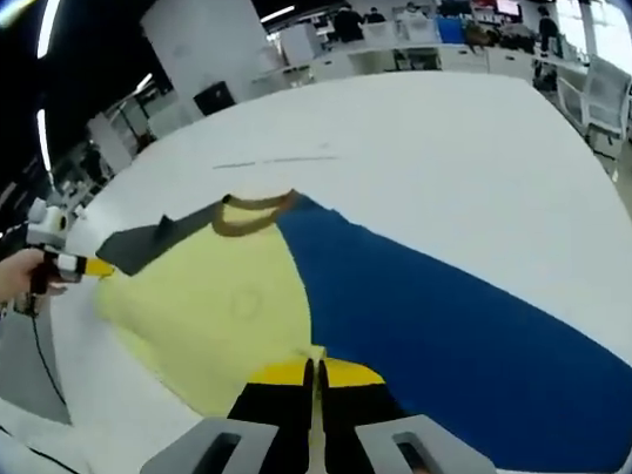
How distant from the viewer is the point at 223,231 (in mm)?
305

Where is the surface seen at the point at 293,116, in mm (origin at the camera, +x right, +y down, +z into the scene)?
(-58, -307, 581)

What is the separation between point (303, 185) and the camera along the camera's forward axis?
32.4cm

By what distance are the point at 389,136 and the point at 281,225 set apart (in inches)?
8.91

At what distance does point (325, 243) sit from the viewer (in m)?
0.233

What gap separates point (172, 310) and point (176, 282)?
0.043 metres

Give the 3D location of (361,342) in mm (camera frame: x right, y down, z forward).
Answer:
(31, 71, 157)

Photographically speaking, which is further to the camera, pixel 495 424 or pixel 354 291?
pixel 354 291

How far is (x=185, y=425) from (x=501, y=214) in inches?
13.62

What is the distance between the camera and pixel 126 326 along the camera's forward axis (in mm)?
237

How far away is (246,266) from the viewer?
0.245 metres

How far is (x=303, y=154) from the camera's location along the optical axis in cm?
39.4

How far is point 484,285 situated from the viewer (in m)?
0.153

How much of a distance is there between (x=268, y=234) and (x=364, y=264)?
11.8 centimetres

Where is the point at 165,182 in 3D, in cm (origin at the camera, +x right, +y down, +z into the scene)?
(-41.9, -15.7, 59.2)

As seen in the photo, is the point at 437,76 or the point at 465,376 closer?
the point at 465,376

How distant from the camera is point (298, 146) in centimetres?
42.5

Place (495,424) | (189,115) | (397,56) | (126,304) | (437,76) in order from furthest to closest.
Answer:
(397,56)
(189,115)
(437,76)
(126,304)
(495,424)

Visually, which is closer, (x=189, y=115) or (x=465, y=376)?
(x=465, y=376)

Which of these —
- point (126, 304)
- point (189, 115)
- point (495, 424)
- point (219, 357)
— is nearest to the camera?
point (495, 424)

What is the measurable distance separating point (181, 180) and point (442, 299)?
0.596m

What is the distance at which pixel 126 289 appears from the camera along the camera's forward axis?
283mm

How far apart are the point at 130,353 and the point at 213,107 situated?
2.769 m
